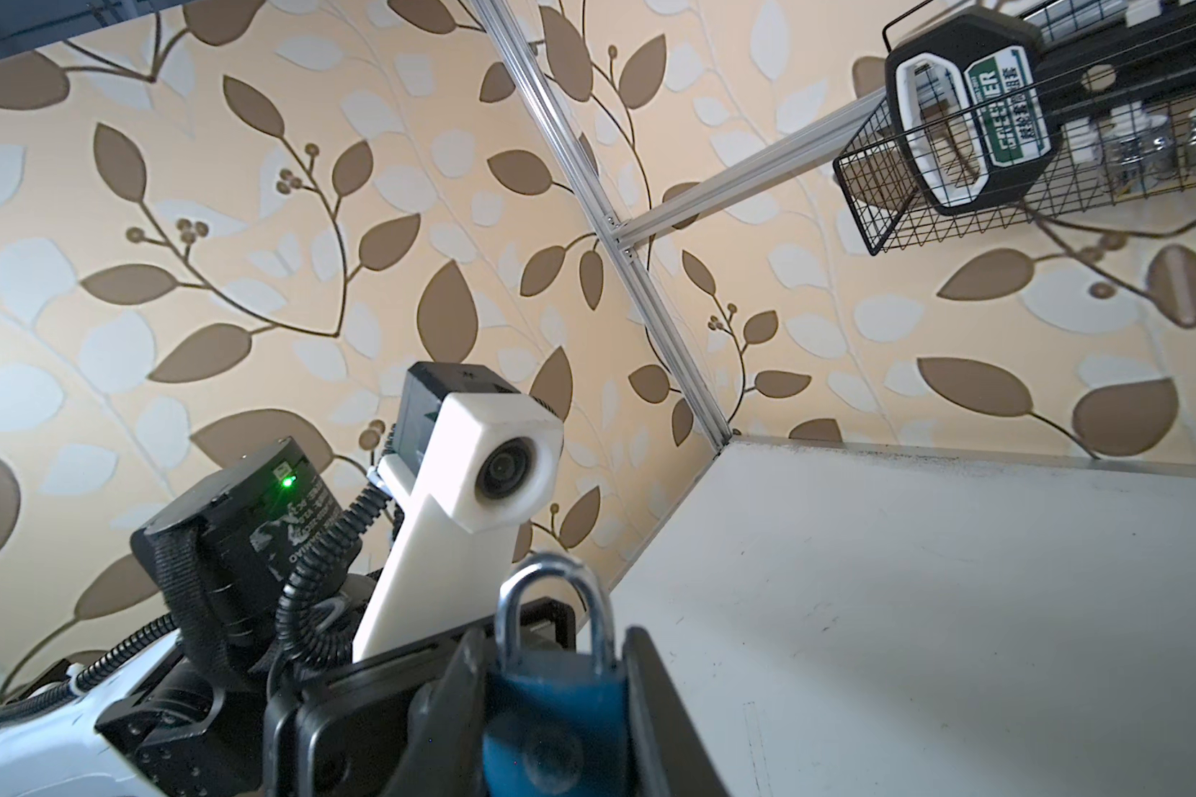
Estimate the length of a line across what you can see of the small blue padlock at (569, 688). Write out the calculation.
Physical size ≈ 2.2 cm
Edge pixels: (488, 688), (626, 688)
Apparent size = 626 − 488 = 138 px
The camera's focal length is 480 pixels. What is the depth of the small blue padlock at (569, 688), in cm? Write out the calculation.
Distance = focal length × physical size / apparent size = 480 × 2.2 / 138 = 7.7 cm
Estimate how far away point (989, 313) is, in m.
0.528
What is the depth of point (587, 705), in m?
0.073
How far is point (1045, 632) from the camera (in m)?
0.418
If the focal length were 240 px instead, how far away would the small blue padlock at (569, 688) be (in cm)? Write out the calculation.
Distance = focal length × physical size / apparent size = 240 × 2.2 / 138 = 3.8 cm
